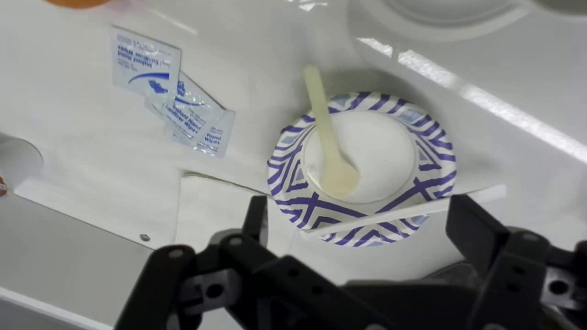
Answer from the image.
[request] What's farther from the viewpoint: the napkin at pixel (x=206, y=211) or the white utensil at pixel (x=390, y=215)?
[reply] the napkin
[request] What's farther from the viewpoint: the spot at pixel (x=32, y=295) or the spot at pixel (x=442, y=136)?
[reply] the spot at pixel (x=32, y=295)
[request] What's farther from the viewpoint: the spot at pixel (x=274, y=41) or the spot at pixel (x=49, y=150)?
[reply] the spot at pixel (x=49, y=150)
[request] What's farther from the viewpoint: the spot at pixel (x=457, y=112) or the spot at pixel (x=484, y=292)?
[reply] the spot at pixel (x=457, y=112)
[request] is the white bowl at pixel (x=380, y=146) closer than 0.6 m to the camera
[reply] yes
[request] How far apart, point to point, are the spot at pixel (x=442, y=136) and the napkin at pixel (x=206, y=211)?
[reply] 0.25 m
